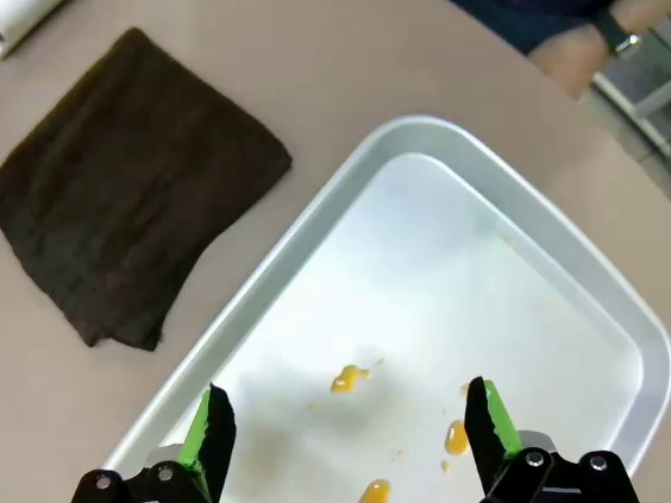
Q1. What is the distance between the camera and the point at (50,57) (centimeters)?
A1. Roughly 25.9 cm.

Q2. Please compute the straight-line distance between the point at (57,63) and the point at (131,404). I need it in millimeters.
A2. Roughly 252 mm.

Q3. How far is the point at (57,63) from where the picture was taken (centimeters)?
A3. Approximately 25.9 cm.

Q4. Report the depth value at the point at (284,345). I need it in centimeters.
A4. 24.2 cm.

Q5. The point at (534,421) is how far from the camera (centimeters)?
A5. About 25.4 cm from the camera.

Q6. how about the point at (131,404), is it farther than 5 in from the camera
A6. yes

